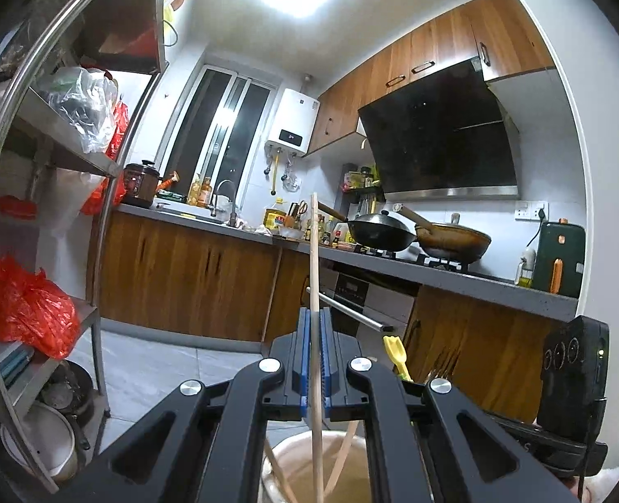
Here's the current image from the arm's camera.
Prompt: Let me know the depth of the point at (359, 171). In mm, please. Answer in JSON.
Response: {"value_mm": 1926}

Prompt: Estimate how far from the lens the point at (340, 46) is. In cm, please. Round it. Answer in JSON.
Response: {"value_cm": 152}

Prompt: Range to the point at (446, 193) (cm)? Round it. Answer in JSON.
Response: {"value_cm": 114}

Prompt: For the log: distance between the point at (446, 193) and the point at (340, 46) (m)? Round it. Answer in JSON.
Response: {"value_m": 1.48}

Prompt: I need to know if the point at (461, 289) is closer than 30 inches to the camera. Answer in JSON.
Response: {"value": true}

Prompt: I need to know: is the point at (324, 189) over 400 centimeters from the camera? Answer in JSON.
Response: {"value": false}

